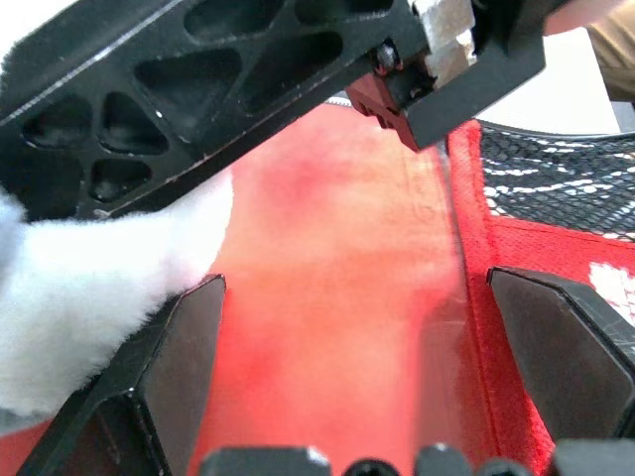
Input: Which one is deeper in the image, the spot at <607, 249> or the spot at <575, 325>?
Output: the spot at <607, 249>
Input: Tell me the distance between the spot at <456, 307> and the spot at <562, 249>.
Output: around 3.9 centimetres
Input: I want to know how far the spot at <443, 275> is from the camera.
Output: around 11.7 centimetres
